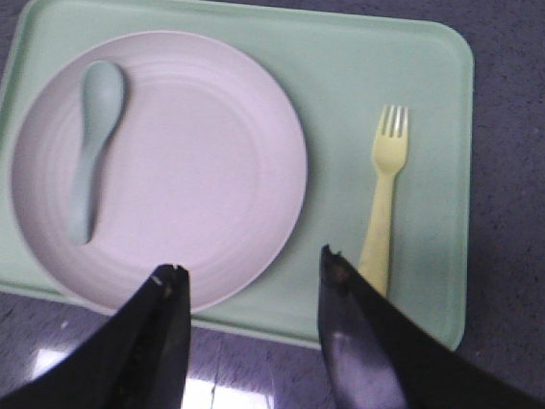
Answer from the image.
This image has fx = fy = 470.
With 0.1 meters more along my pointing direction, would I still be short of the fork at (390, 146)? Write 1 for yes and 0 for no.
1
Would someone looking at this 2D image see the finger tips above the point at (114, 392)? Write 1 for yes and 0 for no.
1
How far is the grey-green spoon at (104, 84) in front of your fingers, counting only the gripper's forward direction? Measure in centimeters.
28.7 centimeters
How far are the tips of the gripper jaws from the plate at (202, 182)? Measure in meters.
0.259 meters
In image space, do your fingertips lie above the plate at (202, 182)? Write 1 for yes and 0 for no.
0
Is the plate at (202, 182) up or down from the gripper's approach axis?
down
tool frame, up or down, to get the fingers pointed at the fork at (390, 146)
down
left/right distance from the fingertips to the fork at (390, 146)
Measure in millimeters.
109 millimeters to the right
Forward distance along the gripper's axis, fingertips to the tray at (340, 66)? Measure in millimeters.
297 millimeters
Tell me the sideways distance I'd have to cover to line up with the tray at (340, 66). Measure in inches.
3.0 inches to the right
